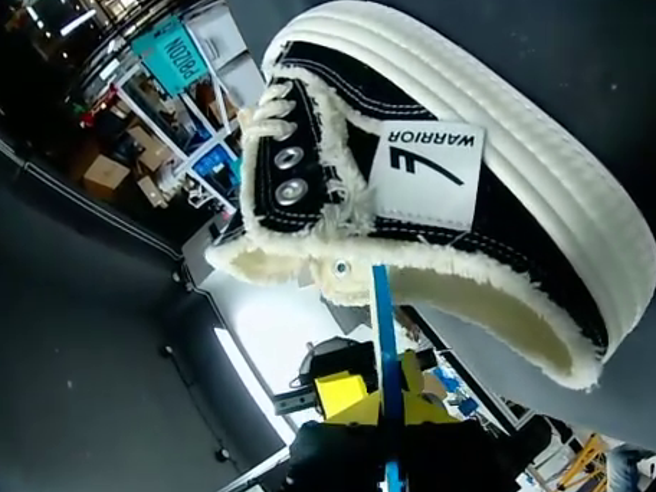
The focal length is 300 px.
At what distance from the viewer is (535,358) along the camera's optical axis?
3.95 inches

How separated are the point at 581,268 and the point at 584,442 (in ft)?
11.306

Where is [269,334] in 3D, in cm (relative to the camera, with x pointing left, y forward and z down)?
(62.2, 299.4, 89.0)

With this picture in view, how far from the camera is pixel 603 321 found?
0.062m

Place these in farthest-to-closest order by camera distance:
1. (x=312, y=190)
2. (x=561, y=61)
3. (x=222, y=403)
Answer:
(x=222, y=403)
(x=312, y=190)
(x=561, y=61)

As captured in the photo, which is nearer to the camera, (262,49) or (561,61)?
(561,61)

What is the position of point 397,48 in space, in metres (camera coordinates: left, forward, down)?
(-0.023, 0.100, -0.080)

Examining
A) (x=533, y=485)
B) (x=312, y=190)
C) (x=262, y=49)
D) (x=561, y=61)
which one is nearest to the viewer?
(x=561, y=61)

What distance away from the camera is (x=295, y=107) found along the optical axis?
0.131 m

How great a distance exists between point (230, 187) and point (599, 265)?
301.2 cm

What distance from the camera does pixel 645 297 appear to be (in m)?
0.058

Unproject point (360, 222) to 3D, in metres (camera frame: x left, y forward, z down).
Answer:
(-0.010, 0.093, -0.007)

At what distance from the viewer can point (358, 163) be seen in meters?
0.105

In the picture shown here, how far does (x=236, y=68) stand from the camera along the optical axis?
1.198 meters

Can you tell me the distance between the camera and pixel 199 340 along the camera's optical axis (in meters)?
2.985

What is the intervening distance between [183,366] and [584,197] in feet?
11.128

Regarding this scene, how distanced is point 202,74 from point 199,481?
281.5 centimetres

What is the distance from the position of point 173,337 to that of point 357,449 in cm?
347.4

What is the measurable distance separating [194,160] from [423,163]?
8.251ft

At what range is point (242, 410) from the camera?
2.714 meters

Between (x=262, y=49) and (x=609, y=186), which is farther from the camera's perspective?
(x=262, y=49)

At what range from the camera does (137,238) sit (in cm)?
266.4

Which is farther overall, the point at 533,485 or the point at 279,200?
the point at 533,485
